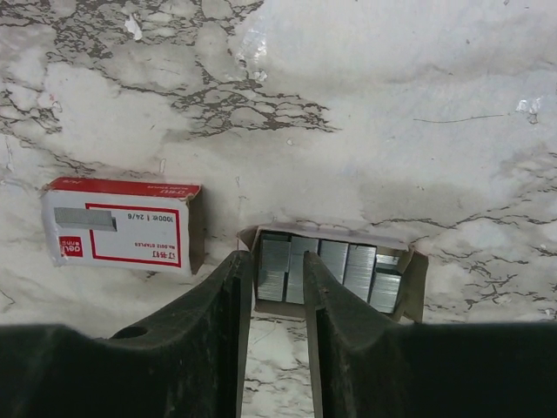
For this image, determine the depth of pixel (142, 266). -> Close to 0.173 metres.
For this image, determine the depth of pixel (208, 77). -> Close to 0.158 metres.
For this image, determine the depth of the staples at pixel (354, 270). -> Close to 0.173 metres.
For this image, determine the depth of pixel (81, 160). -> Close to 0.177 metres.
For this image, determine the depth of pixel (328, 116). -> Close to 0.158 metres.
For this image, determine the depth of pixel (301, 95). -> Close to 0.157 metres.
